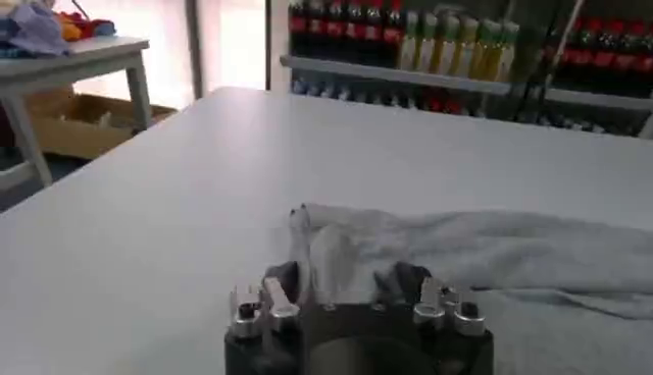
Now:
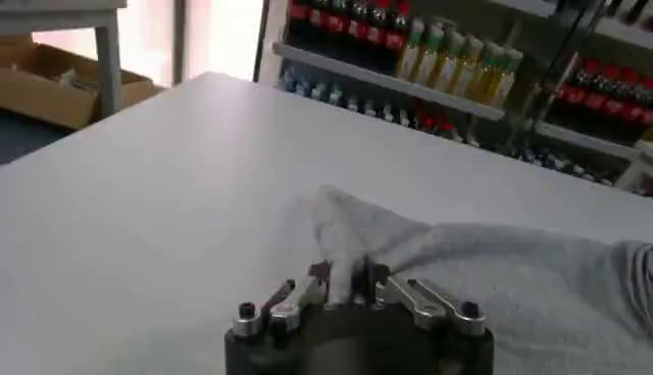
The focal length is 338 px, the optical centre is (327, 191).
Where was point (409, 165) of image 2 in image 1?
[395, 135]
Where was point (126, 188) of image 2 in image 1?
[167, 174]
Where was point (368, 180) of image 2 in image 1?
[357, 150]
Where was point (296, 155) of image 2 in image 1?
[296, 139]
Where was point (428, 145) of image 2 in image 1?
[414, 118]
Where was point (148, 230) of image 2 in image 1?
[186, 198]
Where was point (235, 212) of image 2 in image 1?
[248, 181]
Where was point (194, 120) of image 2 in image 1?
[213, 124]
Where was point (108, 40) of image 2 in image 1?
[137, 78]
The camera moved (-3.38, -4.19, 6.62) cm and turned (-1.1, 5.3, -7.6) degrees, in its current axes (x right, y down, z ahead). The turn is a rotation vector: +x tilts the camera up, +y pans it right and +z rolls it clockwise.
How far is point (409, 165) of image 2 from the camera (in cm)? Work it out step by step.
Match in image 1: (395, 135)
Lens distortion: small
Corrected for the turn = (395, 135) rotated by (1.1, -5.3, 7.6) degrees = (370, 137)
Shift in x = 370 − 409 = -39 px
Pixels from centre = 370 − 327 = 43 px
Depth = (focal length × move right − pixels from centre × move ahead) ÷ shift = (338 × (-3.38) − 43 × 6.62) ÷ (-39) = (-1142.44 − 284.66) ÷ (-39) = -1427.1 ÷ (-39) = 36.6 cm
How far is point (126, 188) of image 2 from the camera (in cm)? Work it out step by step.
Match in image 1: (167, 174)
Lens distortion: small
Corrected for the turn = (167, 174) rotated by (1.1, -5.3, 7.6) degrees = (131, 142)
Shift in y = 142 − 188 = -46 px
Pixels from centre = 142 − 191 = -49 px
Depth = (focal length × move down − pixels from centre × move ahead) ÷ shift = (338 × (-4.19) − (-49) × 6.62) ÷ (-46) = (-1416.22 − (-324.38)) ÷ (-46) = -1091.84 ÷ (-46) = 23.7 cm
